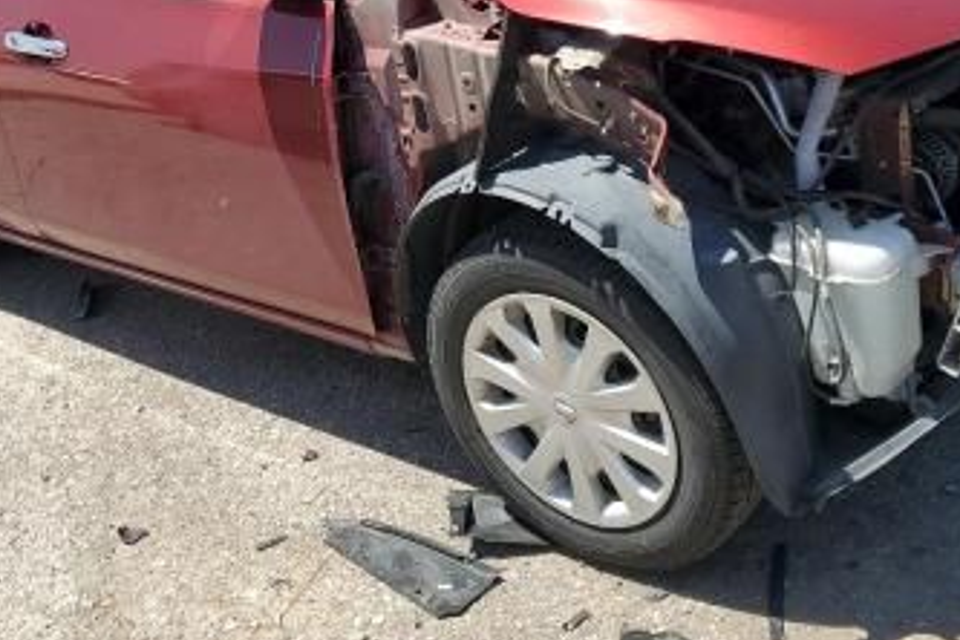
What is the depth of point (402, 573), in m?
3.229
